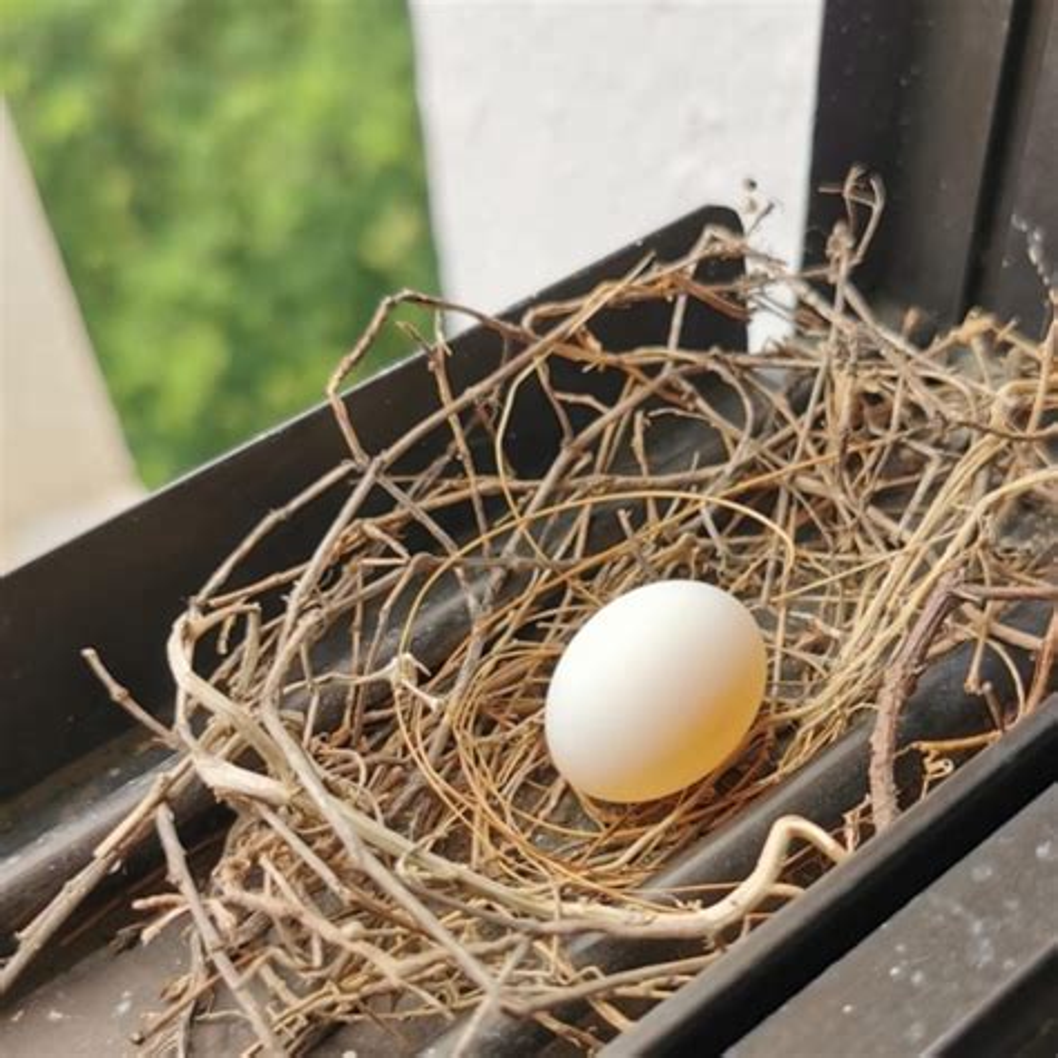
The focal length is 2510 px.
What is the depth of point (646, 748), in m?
0.282
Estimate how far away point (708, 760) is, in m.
0.285
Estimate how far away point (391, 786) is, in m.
0.292
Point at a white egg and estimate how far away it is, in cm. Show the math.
Position in the image: (655, 690)
Endpoints: (568, 780), (742, 606)
Size in the image = sqrt((742 - 568)^2 + (780 - 606)^2) = 246 px
Real size ≈ 2.8 cm
Distance from the camera = focal length * real size / size in the image = 2510 * 2.8 / 246 = 28.6 cm
